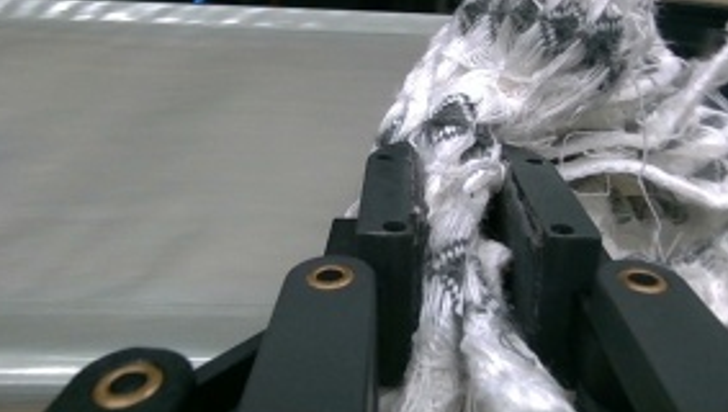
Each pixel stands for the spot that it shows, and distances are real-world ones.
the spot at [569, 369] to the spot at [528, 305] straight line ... 1.1 cm
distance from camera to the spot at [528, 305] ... 8.2 cm
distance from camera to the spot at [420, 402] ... 7.9 cm
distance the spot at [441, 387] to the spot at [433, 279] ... 1.6 cm
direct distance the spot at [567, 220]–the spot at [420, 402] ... 3.3 cm
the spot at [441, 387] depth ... 8.0 cm
